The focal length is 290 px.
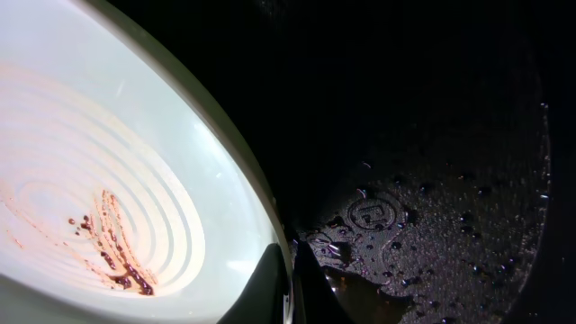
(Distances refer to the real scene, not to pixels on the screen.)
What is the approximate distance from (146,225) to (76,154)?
33 millimetres

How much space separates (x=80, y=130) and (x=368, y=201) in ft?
0.299

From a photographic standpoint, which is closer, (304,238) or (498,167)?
(498,167)

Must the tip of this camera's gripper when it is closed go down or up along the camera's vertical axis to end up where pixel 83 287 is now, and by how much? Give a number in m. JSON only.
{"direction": "down", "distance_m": 0.026}

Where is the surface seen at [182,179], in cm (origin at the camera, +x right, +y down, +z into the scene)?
(-3.2, 0.6, 9.2)

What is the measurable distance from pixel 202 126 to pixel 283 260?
0.043 metres

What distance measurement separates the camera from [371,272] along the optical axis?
0.349 ft

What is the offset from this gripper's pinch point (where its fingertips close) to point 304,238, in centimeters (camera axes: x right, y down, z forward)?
(0.7, -0.8, 0.7)

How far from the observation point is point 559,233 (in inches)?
3.34

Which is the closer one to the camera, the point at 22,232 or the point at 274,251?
the point at 274,251

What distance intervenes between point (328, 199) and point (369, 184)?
14 mm

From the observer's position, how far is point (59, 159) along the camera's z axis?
0.097 metres

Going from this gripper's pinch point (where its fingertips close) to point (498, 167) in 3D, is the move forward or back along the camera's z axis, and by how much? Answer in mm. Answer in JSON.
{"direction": "back", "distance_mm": 19}

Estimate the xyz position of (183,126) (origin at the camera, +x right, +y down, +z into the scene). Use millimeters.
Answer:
(-28, -10, 81)

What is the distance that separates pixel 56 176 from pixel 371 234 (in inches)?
4.37

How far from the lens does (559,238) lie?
86mm

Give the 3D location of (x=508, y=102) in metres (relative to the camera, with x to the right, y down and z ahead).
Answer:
(0.051, -0.014, 0.067)

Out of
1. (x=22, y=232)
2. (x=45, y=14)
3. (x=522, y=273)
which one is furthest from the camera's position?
(x=22, y=232)

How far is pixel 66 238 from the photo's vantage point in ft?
0.392

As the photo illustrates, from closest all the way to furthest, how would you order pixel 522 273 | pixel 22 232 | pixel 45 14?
1. pixel 45 14
2. pixel 522 273
3. pixel 22 232

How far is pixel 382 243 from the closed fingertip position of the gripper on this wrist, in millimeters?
34

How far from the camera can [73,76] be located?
0.079m

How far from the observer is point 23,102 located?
0.088 meters

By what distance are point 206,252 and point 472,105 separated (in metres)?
0.096

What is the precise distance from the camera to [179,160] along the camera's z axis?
0.088m

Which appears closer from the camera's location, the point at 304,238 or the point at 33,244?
the point at 304,238

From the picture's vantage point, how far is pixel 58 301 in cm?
14.7
